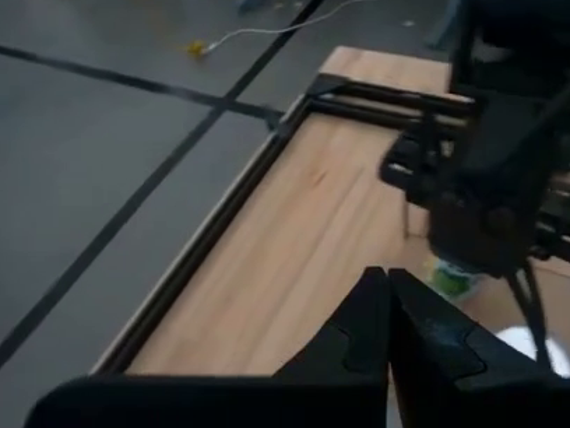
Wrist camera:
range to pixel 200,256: 62.9 cm
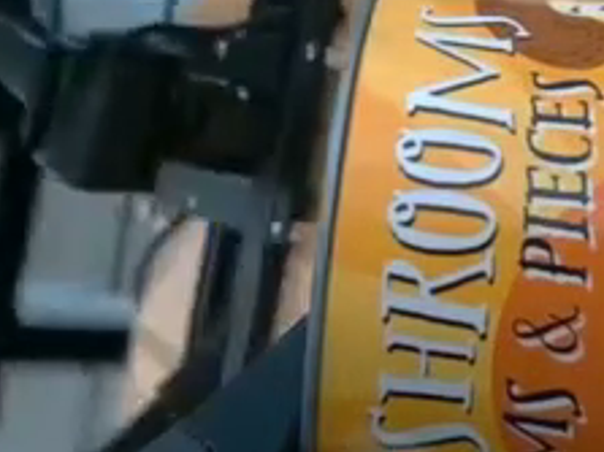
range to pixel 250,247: 57.2 cm
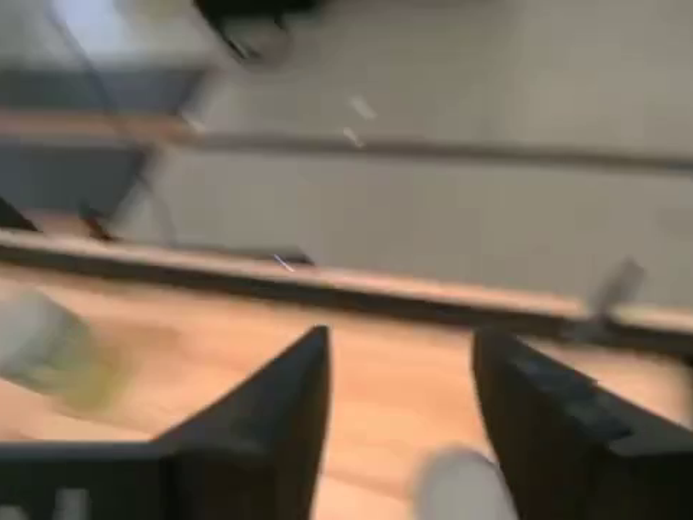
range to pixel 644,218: 141.8 cm
